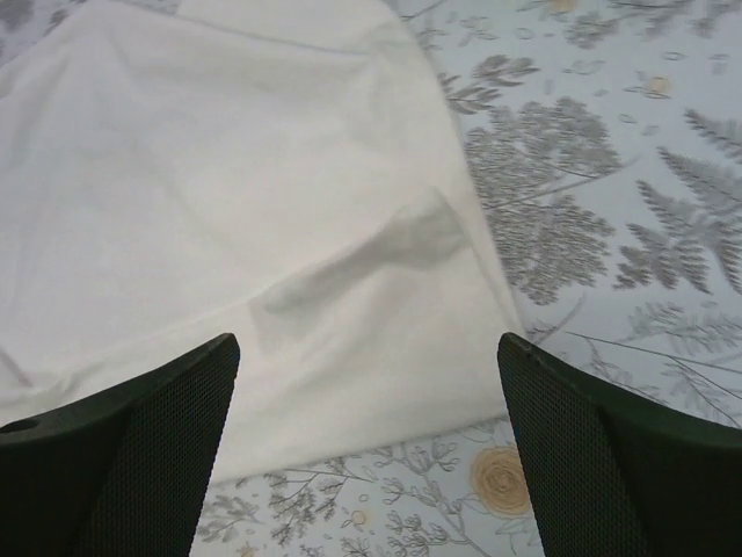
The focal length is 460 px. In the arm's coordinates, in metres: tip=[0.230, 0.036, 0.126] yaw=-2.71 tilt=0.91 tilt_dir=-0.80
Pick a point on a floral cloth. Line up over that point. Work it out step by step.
Floral cloth: at (596, 110)
Where the gripper would land: (451, 312)
Gap right in the image ≈ 0.073 m
Gap up in the image ≈ 0.104 m
Image right, in the arm's axes = (cos(yaw), sin(yaw)) = (cos(-2.71), sin(-2.71)) = (-0.908, -0.418)
Image up, in the arm's axes = (-sin(yaw), cos(yaw)) = (0.418, -0.908)
Move = gap right · image right + gap up · image up = 0.073 · (-0.908, -0.418) + 0.104 · (0.418, -0.908) = (-0.023, -0.125) m
Goal = tip + move = (0.230, 0.036) + (-0.023, -0.125) = (0.207, -0.089) m
Distance to move = √((-0.023)² + (-0.125)²) = 0.127 m
Lined up already (within 0.02 m)? 0.127 ≥ 0.02, so no
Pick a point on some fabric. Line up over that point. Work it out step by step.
Fabric: at (199, 173)
Where the gripper would land: (451, 312)
Gap right in the image ≈ -0.174 m
Gap up in the image ≈ 0.090 m
Image right, in the arm's axes = (cos(yaw), sin(yaw)) = (cos(-2.71), sin(-2.71)) = (-0.908, -0.418)
Image up, in the arm's axes = (-sin(yaw), cos(yaw)) = (0.418, -0.908)
Move = gap right · image right + gap up · image up = -0.174 · (-0.908, -0.418) + 0.090 · (0.418, -0.908) = (0.196, -0.009) m
Goal = tip + move = (0.230, 0.036) + (0.196, -0.009) = (0.426, 0.027) m
Distance to move = √(0.196² + (-0.009)²) = 0.196 m
Lined up already (within 0.02 m)? 0.196 ≥ 0.02, so no
